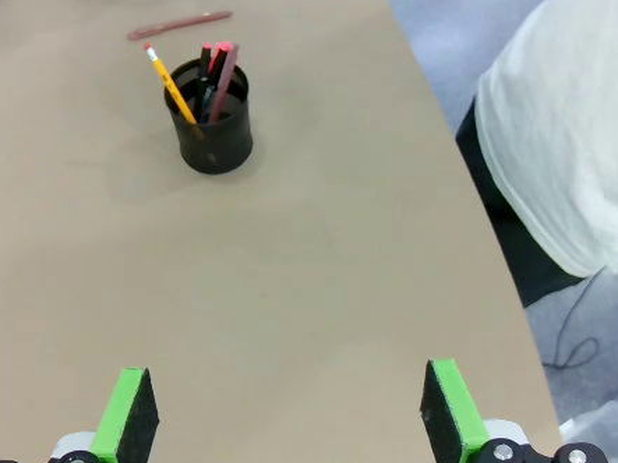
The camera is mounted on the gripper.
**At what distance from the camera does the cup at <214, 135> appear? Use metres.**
0.478 m

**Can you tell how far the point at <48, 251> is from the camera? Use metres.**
0.497 m

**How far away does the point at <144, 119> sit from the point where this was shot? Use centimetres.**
56.6 cm

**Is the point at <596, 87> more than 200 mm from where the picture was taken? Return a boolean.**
True

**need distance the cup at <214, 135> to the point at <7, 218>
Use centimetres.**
26.5 cm

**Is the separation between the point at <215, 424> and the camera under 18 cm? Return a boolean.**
False

